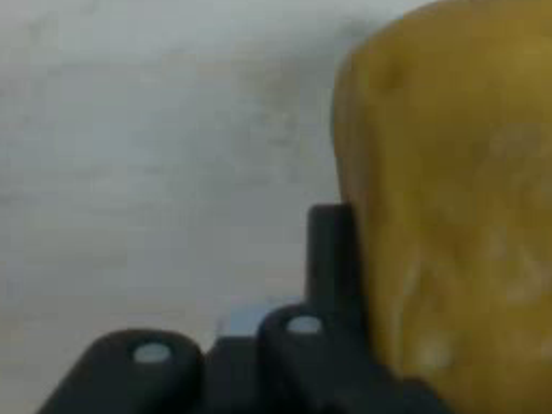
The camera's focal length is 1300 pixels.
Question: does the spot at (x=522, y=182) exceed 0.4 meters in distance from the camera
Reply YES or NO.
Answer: NO

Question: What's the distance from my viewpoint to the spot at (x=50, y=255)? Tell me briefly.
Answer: Maybe 0.238 meters.

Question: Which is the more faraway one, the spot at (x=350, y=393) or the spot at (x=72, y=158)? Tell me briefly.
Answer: Farther: the spot at (x=72, y=158)

